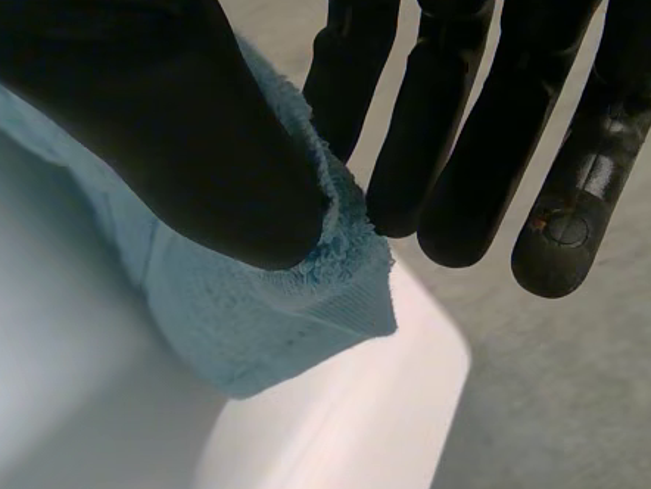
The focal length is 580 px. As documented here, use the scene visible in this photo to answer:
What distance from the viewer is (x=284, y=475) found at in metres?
0.435

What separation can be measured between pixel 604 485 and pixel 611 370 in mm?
192

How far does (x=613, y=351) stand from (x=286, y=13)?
59.4cm

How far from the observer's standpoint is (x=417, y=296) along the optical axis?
75.8 cm

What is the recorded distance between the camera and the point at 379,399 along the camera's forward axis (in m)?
0.569

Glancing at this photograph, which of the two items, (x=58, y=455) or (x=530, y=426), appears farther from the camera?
(x=530, y=426)

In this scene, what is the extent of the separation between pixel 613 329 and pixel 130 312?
22.98 inches

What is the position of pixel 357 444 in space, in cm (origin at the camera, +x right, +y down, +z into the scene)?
(2.9, 17.9, 51.0)

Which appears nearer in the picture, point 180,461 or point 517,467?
point 180,461

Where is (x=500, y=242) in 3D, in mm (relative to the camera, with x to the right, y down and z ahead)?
(223, -3, 729)

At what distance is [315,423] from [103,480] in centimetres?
19.0

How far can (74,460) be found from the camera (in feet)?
1.115

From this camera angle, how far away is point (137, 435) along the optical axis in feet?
1.227

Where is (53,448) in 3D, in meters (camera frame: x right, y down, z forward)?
(-0.155, 0.117, 0.336)

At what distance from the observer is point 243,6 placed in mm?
757

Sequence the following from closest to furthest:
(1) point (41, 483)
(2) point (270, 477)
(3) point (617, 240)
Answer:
(1) point (41, 483) → (2) point (270, 477) → (3) point (617, 240)

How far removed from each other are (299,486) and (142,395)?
140mm

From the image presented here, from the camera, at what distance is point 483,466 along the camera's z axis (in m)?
0.853

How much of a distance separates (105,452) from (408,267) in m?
0.511

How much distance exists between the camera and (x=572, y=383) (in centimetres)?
75.3

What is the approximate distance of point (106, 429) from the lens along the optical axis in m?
0.363

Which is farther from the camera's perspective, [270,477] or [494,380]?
[494,380]

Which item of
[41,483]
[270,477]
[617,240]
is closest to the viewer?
[41,483]
